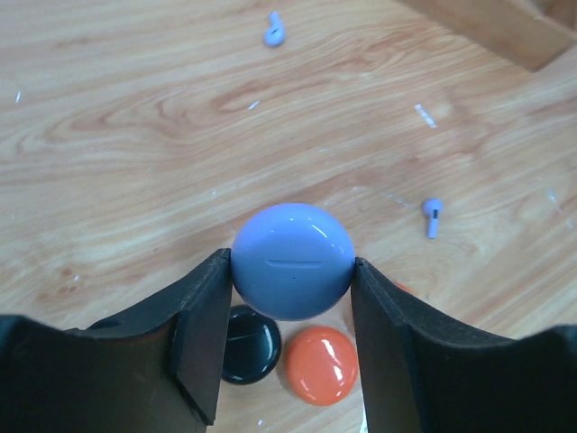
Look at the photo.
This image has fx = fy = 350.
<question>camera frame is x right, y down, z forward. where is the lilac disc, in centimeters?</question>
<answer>(0.0, 1.2, 12.7)</answer>
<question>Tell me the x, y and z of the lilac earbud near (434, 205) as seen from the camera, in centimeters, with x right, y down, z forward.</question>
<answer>(11.3, -1.2, 28.4)</answer>
